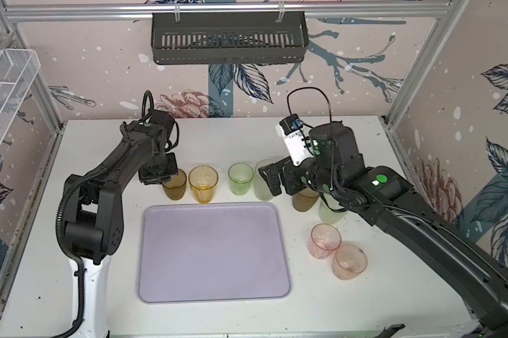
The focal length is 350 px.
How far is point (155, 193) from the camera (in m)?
1.05
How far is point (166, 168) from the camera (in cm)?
89.5
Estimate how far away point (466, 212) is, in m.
0.91
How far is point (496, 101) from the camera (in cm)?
79.1
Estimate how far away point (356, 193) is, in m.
0.53
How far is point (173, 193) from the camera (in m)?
1.01
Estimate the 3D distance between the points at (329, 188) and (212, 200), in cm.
47.2
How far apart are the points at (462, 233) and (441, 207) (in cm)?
11.0
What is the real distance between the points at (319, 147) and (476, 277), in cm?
26.0
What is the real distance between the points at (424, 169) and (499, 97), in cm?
35.0
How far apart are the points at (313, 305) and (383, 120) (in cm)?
74.4
